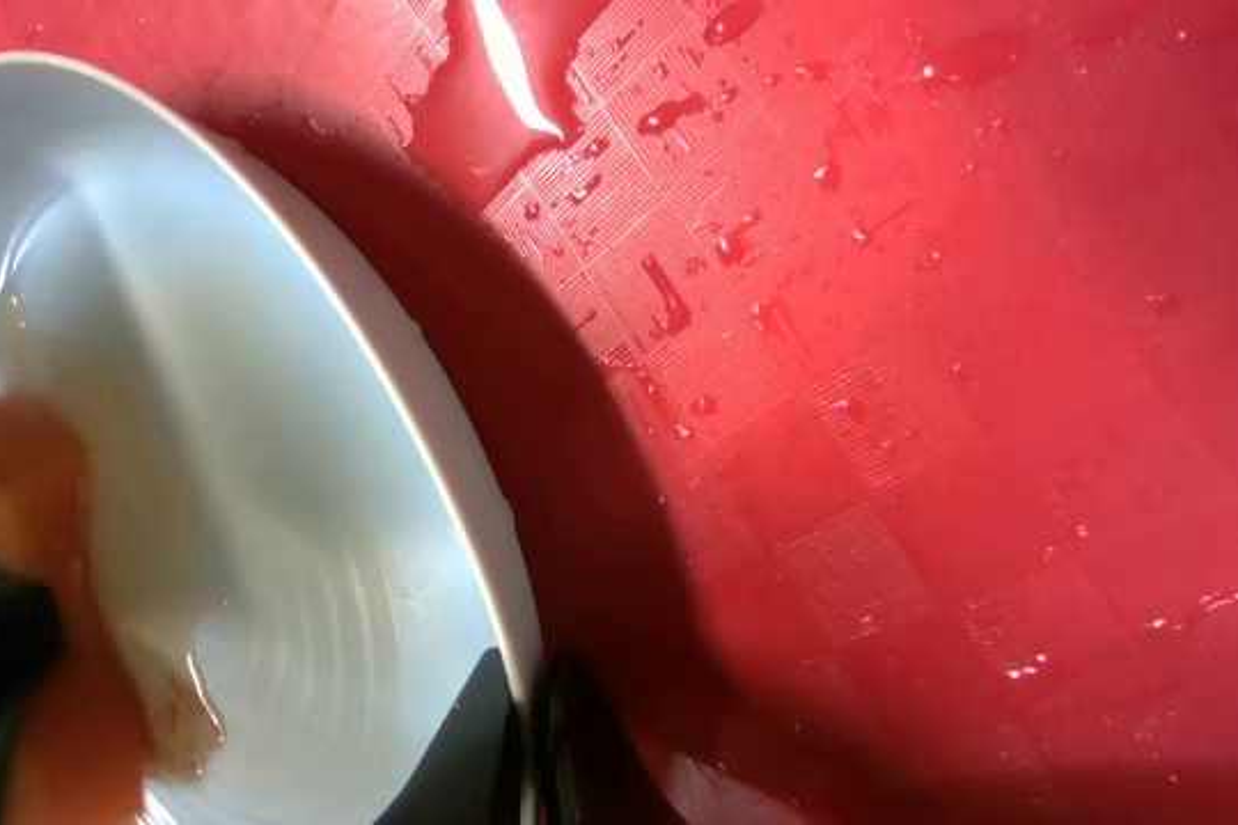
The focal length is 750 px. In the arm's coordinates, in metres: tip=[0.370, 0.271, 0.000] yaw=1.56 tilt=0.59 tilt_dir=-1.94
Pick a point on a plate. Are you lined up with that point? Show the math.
Plate: at (113, 276)
Where the gripper would land: (552, 662)
Error right in the picture ≈ -0.091 m
Error up in the picture ≈ 0.048 m
Picture right, in the arm's axes = (cos(yaw), sin(yaw)) = (cos(1.56), sin(1.56)) = (0.011, 1.000)
Picture up, in the arm's axes = (-sin(yaw), cos(yaw)) = (-1.000, 0.011)
Move = error right × picture right + error up × picture up = -0.091 × (0.011, 1.000) + 0.048 × (-1.000, 0.011) = (-0.049, -0.090) m
Target = tip + move = (0.370, 0.271) + (-0.049, -0.090) = (0.321, 0.181) m
Length of the move = √((-0.049)² + (-0.090)²) = 0.102 m
Lined up (within 0.02 m)? 0.102 ≥ 0.02, so no
